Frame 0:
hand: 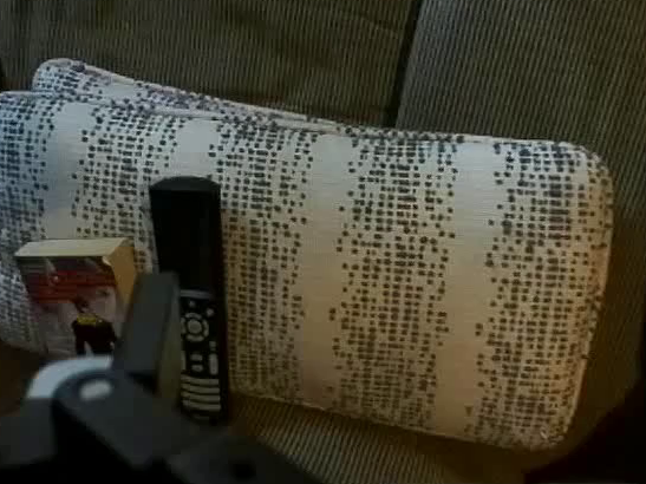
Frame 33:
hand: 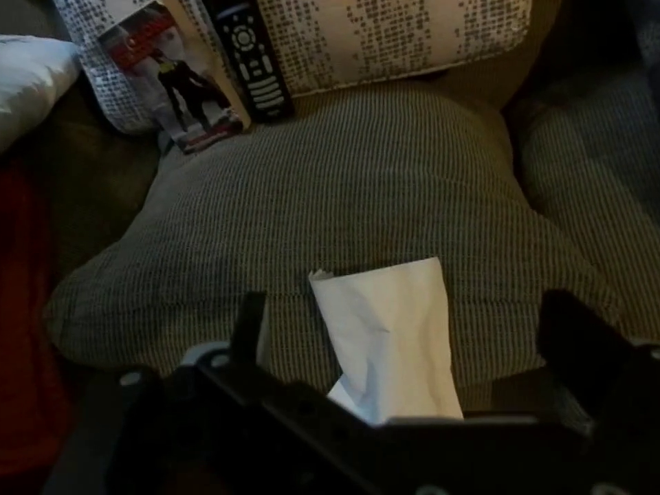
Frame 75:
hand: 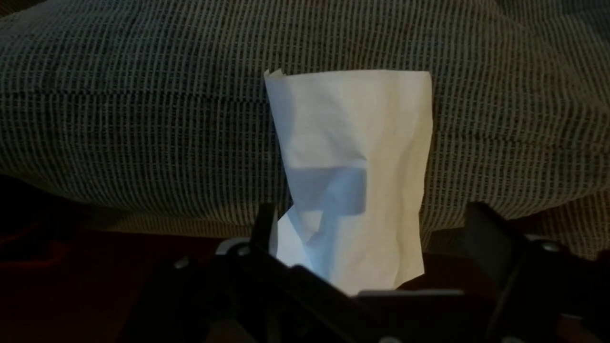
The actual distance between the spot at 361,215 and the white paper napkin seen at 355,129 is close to 0.059 metres.
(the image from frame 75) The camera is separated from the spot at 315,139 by 0.230 metres.
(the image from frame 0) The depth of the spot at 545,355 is 0.727 metres.
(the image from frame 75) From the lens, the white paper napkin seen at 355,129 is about 0.223 metres away.
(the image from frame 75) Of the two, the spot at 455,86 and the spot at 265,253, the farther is the spot at 455,86.
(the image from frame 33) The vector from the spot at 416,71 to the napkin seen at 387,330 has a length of 0.353 metres.
